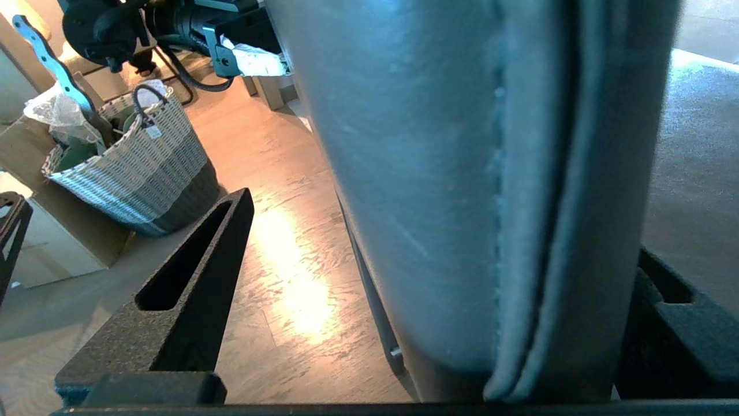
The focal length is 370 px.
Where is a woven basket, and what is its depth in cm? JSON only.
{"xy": [150, 184], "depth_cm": 109.3}
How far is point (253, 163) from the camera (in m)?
1.50
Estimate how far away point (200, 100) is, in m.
2.08
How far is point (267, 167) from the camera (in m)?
1.45
